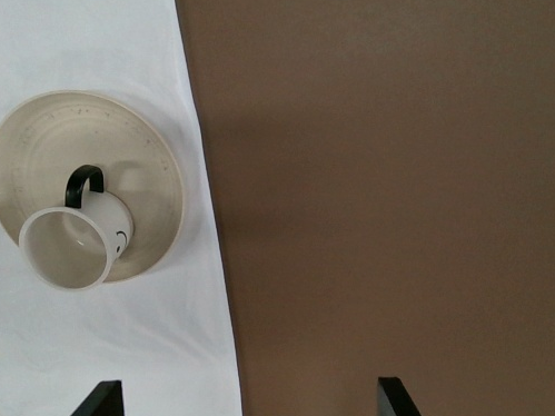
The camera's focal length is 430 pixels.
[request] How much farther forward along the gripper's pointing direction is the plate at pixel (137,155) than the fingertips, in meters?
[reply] That'd be 0.340 meters.
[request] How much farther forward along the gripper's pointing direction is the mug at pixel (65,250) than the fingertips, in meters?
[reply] That'd be 0.358 meters.
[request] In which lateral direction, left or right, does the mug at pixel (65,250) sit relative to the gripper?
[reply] Left, no doubt.
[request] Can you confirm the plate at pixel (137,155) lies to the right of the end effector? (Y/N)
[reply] N
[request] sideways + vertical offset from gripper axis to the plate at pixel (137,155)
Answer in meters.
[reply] The gripper should go 0.148 meters left and 0.106 meters up.
